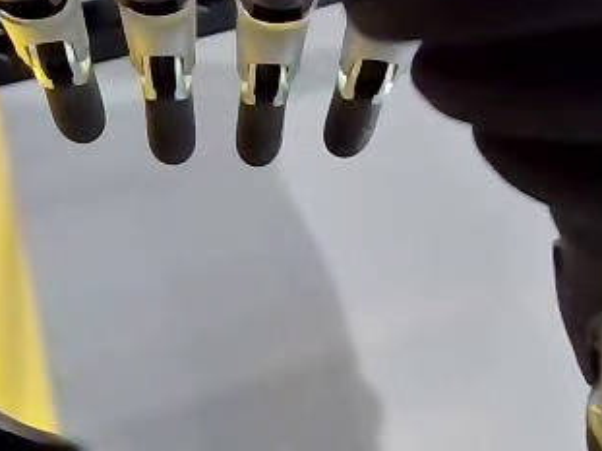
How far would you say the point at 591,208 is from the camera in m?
0.079

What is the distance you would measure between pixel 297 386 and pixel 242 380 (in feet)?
0.150

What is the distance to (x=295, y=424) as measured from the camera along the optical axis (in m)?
0.472

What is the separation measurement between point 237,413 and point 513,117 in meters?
0.441

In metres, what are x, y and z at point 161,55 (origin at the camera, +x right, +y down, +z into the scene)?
(-0.036, -0.044, 0.152)

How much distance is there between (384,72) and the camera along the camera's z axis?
0.182 meters

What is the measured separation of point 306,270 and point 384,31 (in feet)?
1.512

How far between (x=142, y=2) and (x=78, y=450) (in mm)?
92

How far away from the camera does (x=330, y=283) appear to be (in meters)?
0.528

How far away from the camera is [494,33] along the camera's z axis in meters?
0.065

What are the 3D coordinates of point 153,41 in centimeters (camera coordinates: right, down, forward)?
(-3.7, -4.6, 14.6)

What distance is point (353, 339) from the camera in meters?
0.508

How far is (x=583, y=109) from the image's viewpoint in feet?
0.213

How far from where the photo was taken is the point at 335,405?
483 mm

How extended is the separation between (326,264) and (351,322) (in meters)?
0.058

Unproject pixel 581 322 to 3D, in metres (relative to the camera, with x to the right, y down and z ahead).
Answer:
(0.058, 0.020, 0.124)

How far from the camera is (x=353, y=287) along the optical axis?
1.729 ft
